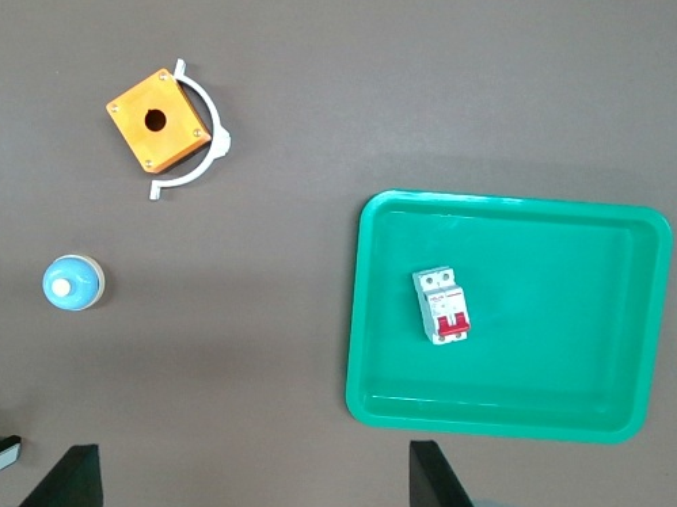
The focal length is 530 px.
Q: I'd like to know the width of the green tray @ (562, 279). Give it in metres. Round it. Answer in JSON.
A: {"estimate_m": 0.33}
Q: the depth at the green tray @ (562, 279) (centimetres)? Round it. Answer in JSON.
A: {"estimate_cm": 58}
